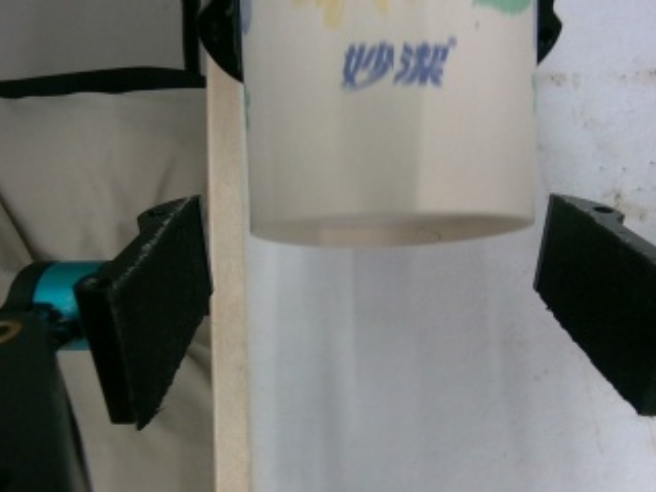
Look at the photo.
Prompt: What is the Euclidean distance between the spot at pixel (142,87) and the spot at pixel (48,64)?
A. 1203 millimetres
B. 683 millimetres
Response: B

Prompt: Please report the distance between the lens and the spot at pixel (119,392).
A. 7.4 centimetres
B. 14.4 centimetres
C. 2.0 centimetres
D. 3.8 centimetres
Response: A

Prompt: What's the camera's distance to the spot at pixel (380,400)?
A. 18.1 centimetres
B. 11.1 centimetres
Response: A

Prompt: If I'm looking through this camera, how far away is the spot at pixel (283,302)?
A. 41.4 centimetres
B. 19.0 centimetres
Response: B

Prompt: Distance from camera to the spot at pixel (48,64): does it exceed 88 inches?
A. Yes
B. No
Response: B

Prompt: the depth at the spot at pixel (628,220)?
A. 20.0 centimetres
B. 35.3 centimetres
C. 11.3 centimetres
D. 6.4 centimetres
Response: A

